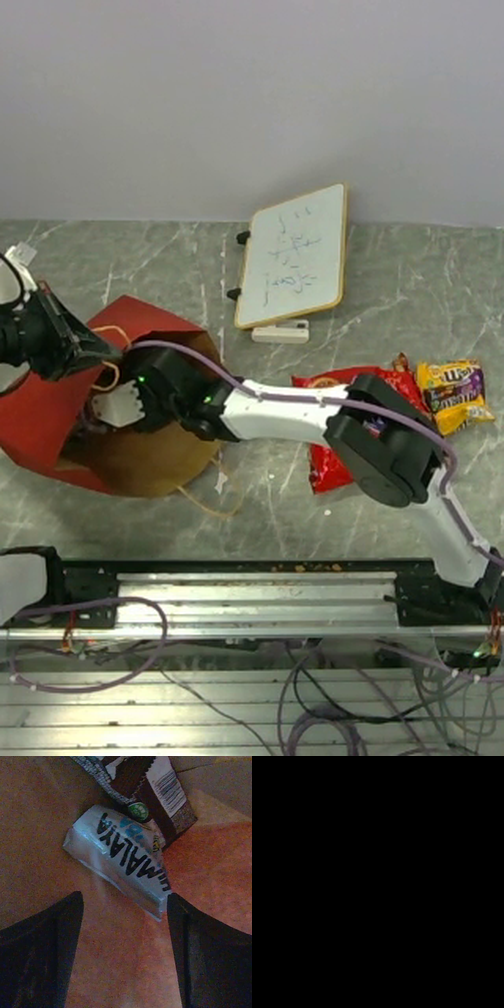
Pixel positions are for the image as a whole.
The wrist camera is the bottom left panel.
The horizontal offset in the image from the tool tip to the brown wrapper near (138, 773) is 0.2 inches right.
Measured along the approach axis, the fingertips are short of the brown wrapper near (138, 773) by 1.6 inches.
